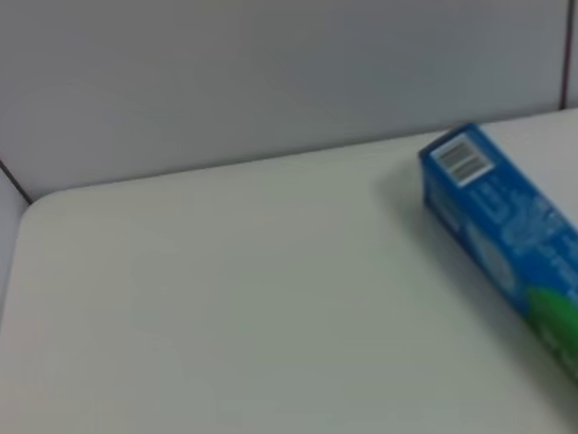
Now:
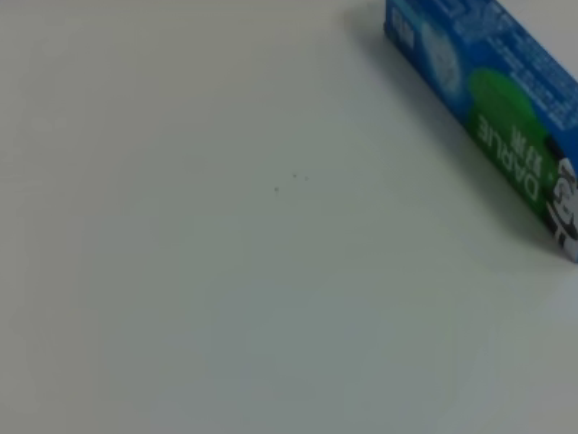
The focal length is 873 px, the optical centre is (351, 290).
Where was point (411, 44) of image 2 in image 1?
[456, 228]
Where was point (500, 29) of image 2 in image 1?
[550, 233]
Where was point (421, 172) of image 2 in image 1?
[485, 381]
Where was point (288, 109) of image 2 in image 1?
[340, 315]
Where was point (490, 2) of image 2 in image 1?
[535, 197]
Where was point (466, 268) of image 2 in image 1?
out of view
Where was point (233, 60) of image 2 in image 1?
[276, 258]
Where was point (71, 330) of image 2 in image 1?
out of view
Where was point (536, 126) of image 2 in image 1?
out of view
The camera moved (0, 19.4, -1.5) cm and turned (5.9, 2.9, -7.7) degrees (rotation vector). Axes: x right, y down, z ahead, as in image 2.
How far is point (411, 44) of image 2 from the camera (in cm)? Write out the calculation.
In image 1: (456, 228)
Lens distortion: small
Corrected for the turn = (456, 228) rotated by (-5.9, -2.9, 7.7) degrees = (413, 329)
Disparity in y = 329 − 44 = 285 px
Pixels from centre = 329 − 290 = 39 px
Depth = (focal length × move down − pixels from centre × move ahead) / disparity = (873 × 19.4 − 39 × (-1.5)) / 285 = (16936.2 − (-58.5)) / 285 = 16994.7 / 285 = 59.6 cm
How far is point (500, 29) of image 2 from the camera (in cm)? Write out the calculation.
In image 1: (550, 233)
Lens distortion: small
Corrected for the turn = (550, 233) rotated by (-5.9, -2.9, 7.7) degrees = (504, 347)
Disparity in y = 347 − 29 = 318 px
Pixels from centre = 347 − 290 = 57 px
Depth = (focal length × move down − pixels from centre × move ahead) / disparity = (873 × 19.4 − 57 × (-1.5)) / 318 = (16936.2 − (-85.5)) / 318 = 17021.7 / 318 = 53.5 cm
